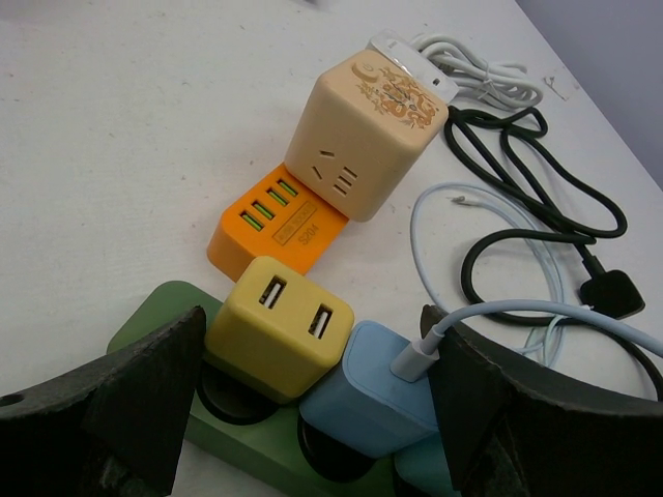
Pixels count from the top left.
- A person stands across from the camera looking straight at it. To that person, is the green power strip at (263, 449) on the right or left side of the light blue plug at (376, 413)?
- right
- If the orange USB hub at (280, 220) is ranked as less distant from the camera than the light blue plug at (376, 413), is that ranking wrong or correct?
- wrong
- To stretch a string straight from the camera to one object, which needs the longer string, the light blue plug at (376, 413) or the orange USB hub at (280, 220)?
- the orange USB hub
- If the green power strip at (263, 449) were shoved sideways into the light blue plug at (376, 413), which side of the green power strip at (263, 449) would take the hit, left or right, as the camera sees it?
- right
